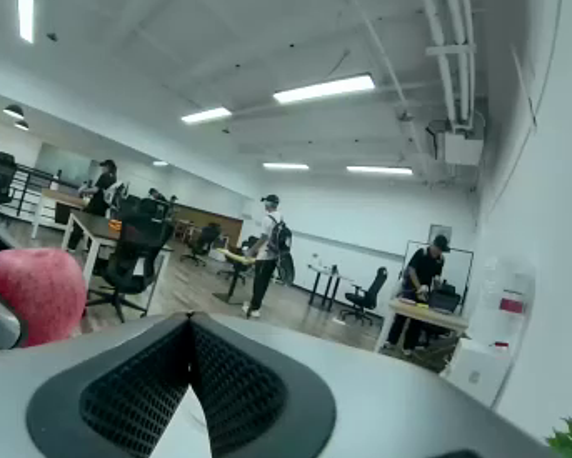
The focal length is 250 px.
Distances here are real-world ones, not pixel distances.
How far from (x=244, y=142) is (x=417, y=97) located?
4.23m

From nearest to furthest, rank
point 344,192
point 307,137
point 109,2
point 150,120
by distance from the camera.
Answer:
point 109,2 < point 150,120 < point 307,137 < point 344,192

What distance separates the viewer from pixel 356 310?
5.75 meters

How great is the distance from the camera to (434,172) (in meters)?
5.38

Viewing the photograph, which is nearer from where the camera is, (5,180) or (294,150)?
(5,180)

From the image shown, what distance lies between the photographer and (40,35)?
2.21 m

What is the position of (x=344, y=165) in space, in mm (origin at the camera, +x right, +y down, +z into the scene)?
(1519, -1557, 6465)

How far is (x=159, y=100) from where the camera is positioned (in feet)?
14.46

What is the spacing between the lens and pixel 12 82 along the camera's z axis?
214.7 cm

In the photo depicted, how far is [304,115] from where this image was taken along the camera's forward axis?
4.60 metres

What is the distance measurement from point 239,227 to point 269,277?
2.99 meters

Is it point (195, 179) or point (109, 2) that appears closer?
point (109, 2)

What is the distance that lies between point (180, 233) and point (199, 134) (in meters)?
2.59

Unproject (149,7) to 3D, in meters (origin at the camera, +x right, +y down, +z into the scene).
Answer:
(-1.682, -3.090, 2.284)

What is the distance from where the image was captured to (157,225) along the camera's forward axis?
2.00m

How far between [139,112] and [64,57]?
75.81 inches

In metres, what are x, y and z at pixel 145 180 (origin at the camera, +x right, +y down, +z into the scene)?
(-3.430, -1.152, 5.468)

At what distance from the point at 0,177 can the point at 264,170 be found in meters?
6.21

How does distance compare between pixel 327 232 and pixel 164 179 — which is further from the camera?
pixel 327 232

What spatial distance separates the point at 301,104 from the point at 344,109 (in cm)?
75.8

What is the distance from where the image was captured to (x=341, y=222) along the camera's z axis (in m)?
6.68

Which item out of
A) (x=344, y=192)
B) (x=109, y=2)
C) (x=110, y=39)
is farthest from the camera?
(x=344, y=192)

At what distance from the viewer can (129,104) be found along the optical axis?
12.952 ft
